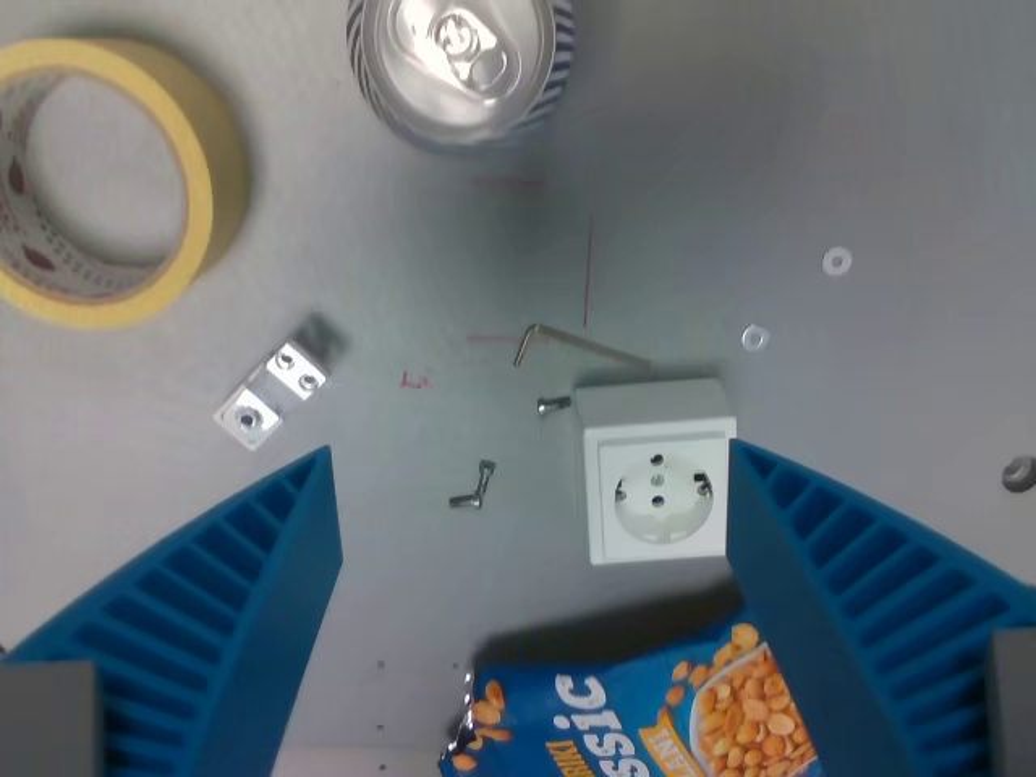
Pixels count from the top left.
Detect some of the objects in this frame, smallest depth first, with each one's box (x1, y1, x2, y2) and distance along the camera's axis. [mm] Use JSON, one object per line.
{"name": "silver soda can", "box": [346, 0, 575, 151], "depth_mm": 275}
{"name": "yellow masking tape roll", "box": [0, 39, 248, 329], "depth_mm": 373}
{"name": "metal bracket", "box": [214, 340, 327, 450], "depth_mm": 400}
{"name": "white power socket", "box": [575, 379, 737, 565], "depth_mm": 405}
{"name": "small metal screw", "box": [537, 397, 571, 416], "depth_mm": 437}
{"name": "blue peanut bag", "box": [440, 615, 824, 777], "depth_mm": 450}

